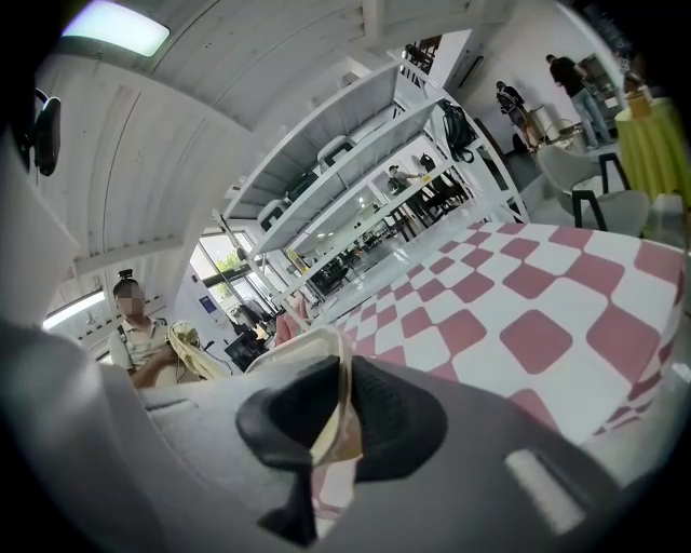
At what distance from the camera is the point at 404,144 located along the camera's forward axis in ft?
4.396

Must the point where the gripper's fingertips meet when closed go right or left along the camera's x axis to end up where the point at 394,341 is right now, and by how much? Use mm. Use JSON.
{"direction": "right", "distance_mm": 113}

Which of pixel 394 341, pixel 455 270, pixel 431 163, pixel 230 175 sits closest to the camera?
pixel 394 341

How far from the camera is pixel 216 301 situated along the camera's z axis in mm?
3701

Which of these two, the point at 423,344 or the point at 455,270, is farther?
the point at 455,270

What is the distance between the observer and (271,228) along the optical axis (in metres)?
1.144

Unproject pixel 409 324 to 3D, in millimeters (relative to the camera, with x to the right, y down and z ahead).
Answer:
(144, 114, 348)

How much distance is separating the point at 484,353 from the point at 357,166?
143.8 centimetres

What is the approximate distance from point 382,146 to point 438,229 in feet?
2.724

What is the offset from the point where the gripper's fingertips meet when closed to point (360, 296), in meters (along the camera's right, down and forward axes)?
(0.107, 0.109, 1.081)

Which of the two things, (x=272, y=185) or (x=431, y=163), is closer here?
(x=272, y=185)

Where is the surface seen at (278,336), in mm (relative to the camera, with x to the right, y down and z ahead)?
(-916, 828, 1996)

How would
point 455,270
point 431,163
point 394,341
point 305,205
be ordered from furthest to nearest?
point 431,163
point 305,205
point 455,270
point 394,341

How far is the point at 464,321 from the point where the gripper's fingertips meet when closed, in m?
0.254

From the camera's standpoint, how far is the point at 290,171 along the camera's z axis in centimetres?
135.6

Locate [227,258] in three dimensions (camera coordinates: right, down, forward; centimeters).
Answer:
(-440.8, -58.8, 519.4)

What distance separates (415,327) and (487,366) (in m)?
0.177

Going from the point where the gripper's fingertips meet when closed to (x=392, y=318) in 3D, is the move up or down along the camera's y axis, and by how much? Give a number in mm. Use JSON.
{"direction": "down", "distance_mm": 65}

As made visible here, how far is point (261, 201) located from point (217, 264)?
15.950 feet

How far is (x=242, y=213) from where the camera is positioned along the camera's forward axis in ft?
4.413

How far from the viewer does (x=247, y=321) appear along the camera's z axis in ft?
14.127

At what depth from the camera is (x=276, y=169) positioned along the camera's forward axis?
1182mm

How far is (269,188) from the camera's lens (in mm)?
1351

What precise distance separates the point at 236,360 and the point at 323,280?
2.753 meters

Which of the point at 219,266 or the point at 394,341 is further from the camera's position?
the point at 219,266

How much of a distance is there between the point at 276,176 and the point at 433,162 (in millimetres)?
2509

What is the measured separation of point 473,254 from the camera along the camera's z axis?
37.4 cm
